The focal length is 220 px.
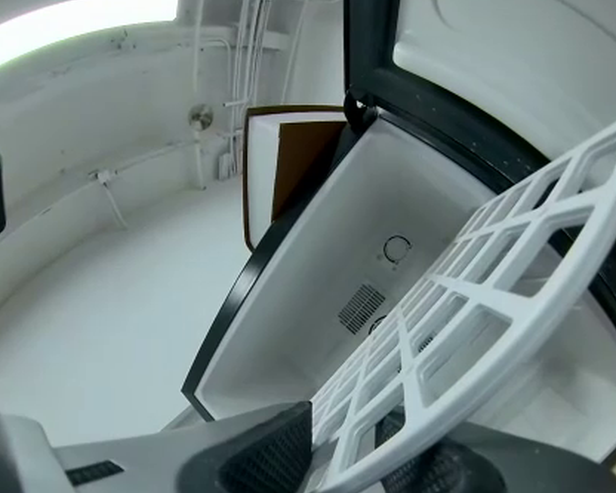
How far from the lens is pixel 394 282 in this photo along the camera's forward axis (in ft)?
1.156

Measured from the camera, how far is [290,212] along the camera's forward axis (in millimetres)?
208

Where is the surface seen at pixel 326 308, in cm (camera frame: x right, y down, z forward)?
(3.2, 11.3, 39.6)

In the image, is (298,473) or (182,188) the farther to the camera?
(182,188)

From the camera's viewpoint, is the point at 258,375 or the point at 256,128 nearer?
the point at 256,128

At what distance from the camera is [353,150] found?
0.192m

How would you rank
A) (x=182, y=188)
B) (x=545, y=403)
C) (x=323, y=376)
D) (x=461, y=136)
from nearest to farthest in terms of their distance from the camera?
(x=461, y=136), (x=545, y=403), (x=323, y=376), (x=182, y=188)

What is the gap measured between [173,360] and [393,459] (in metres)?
1.392

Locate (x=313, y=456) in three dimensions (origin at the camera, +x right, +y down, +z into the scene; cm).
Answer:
(-0.2, 10.5, 8.4)

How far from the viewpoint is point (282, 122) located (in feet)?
0.535

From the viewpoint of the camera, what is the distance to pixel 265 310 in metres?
0.244

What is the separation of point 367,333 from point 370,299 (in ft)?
0.203

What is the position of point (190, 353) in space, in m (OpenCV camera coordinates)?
(-0.678, 0.560, 1.114)

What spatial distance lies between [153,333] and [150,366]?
0.195 m

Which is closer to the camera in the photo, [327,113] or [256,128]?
[256,128]

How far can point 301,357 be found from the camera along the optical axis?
405 millimetres

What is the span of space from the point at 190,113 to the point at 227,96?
466mm

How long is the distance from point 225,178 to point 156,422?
215.0cm

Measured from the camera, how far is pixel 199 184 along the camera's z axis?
2119 mm

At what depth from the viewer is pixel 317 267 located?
0.285 m

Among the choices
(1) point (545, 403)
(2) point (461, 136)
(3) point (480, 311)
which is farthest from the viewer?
(1) point (545, 403)

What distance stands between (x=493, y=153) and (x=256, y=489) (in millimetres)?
194

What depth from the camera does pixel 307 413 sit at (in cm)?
8.8
